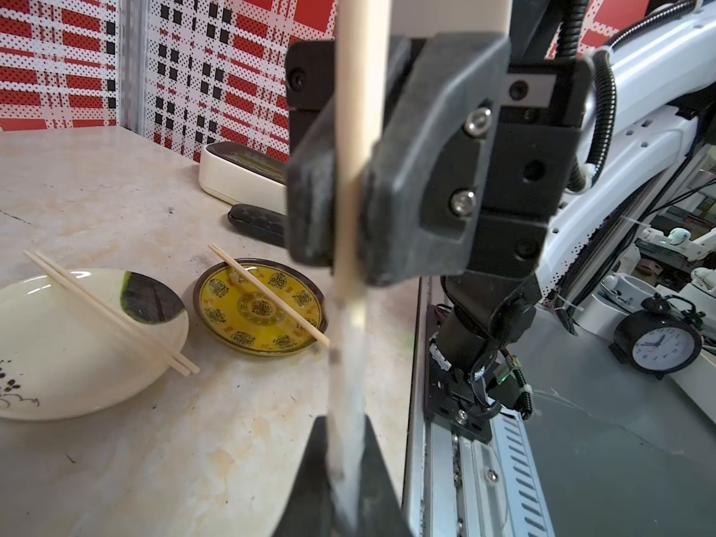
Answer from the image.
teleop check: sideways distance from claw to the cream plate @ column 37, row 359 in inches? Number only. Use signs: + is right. -8.9
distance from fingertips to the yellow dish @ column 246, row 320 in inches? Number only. 10.3
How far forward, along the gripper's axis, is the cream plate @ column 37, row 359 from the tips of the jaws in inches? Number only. 4.5
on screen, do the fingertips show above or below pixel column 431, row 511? above
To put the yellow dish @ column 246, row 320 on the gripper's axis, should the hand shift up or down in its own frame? down
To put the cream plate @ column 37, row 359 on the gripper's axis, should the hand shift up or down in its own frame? down
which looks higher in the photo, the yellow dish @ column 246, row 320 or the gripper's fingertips the yellow dish @ column 246, row 320
